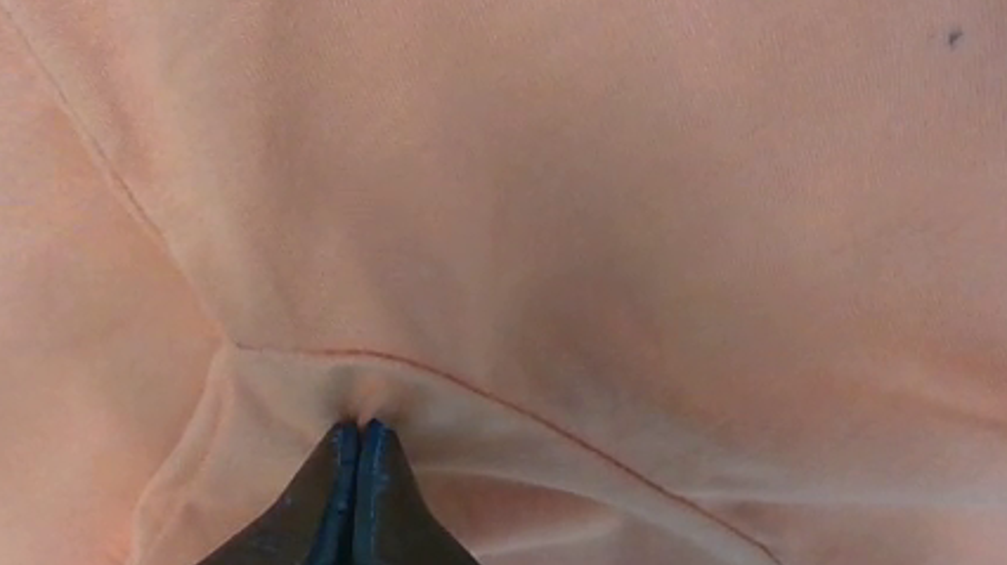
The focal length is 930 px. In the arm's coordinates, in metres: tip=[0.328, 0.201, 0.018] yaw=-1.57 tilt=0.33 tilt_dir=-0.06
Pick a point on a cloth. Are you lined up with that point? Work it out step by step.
Cloth: pixel (637, 135)
Where the gripper would land: (360, 448)
Offset right in the image ≈ 0.037 m
Offset up in the image ≈ 0.052 m
Image right, in the arm's axes = (cos(yaw), sin(yaw)) = (cos(-1.57), sin(-1.57)) = (0.001, -1.000)
Image up, in the arm's axes = (-sin(yaw), cos(yaw)) = (1.000, 0.001)
Move = offset right × image right + offset up × image up = 0.037 × (0.001, -1.000) + 0.052 × (1.000, 0.001) = (0.052, -0.037) m
Goal = tip + move = (0.328, 0.201) + (0.052, -0.037) = (0.380, 0.164) m
Length of the move = √(0.052² + (-0.037)²) = 0.064 m
Lined up (within 0.02 m)? 0.064 ≥ 0.02, so no
